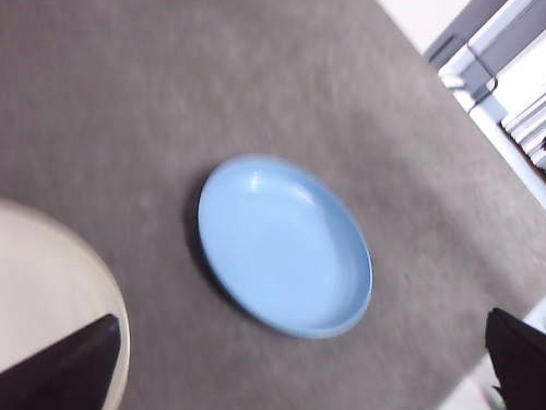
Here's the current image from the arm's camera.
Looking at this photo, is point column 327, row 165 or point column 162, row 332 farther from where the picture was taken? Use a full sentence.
Between point column 327, row 165 and point column 162, row 332, the one lying at greater depth is point column 327, row 165.

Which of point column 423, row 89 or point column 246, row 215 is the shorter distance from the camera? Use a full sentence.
Weighing point column 423, row 89 against point column 246, row 215 for camera distance, the nearer is point column 246, row 215.

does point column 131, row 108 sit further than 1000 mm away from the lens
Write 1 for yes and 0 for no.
0

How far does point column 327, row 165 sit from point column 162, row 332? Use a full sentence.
The distance from point column 162, row 332 to point column 327, row 165 is 330 mm.

